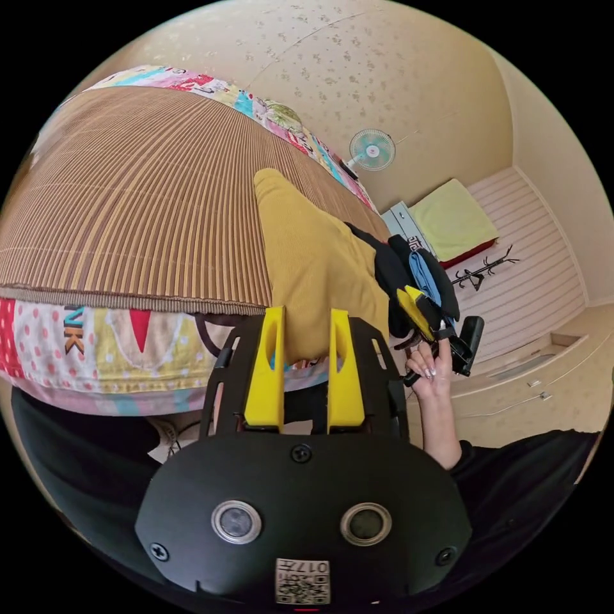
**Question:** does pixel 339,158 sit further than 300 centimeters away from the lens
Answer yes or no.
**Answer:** no

